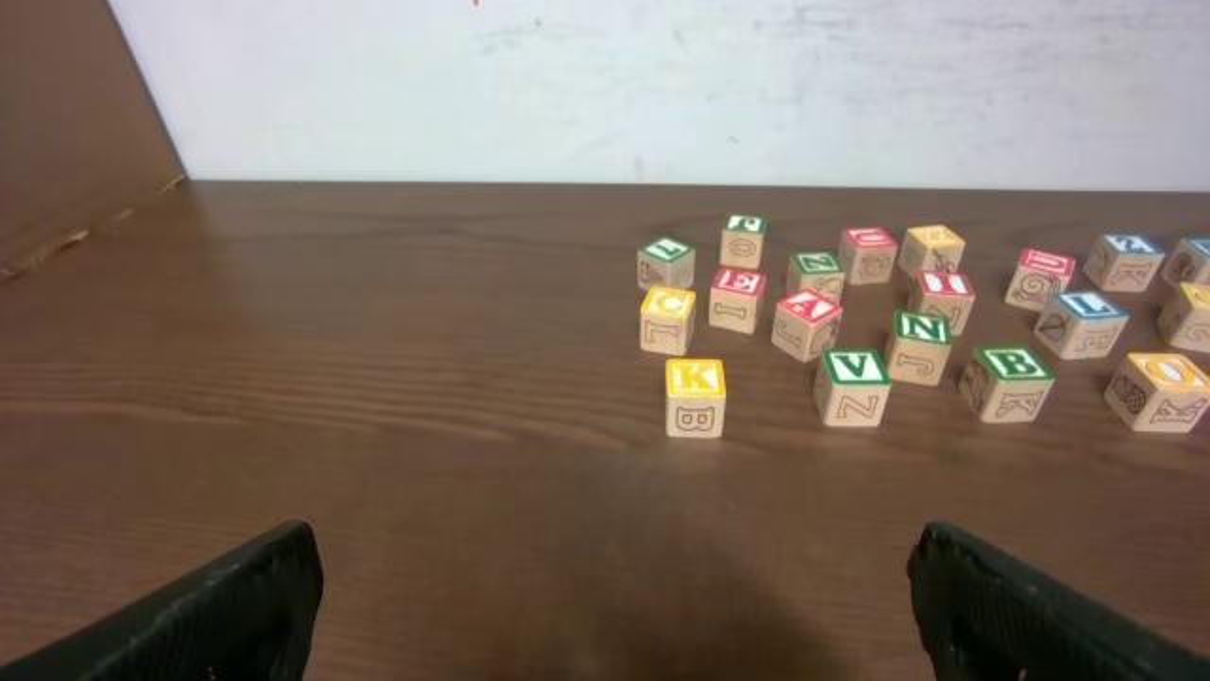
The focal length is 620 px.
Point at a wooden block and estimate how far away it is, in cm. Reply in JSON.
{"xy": [1158, 394], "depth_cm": 30.6}
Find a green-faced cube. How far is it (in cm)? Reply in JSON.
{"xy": [666, 256], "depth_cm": 42.6}
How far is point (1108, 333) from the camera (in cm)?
36.0
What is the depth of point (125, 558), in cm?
28.0
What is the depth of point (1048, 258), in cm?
41.2
